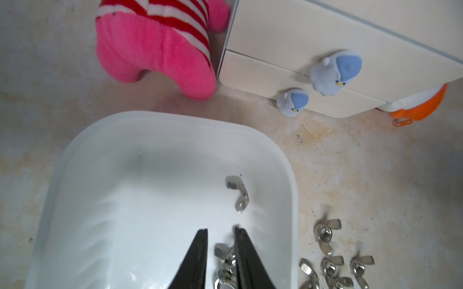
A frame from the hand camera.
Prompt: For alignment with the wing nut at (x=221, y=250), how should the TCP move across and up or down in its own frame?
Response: Left by 4mm, down by 78mm.

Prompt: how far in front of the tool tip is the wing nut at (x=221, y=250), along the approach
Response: About 40mm.

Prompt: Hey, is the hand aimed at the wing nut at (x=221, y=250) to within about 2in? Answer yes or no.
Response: No.

